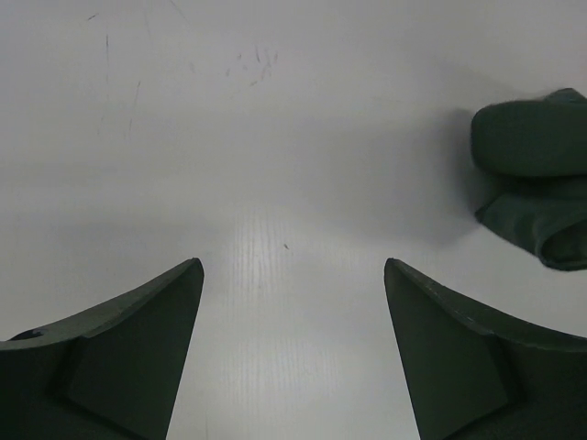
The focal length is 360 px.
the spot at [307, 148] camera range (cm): 39.1
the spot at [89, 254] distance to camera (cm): 32.4
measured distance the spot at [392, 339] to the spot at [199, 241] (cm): 24.5
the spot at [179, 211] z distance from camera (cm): 34.9
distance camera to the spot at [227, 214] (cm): 36.3
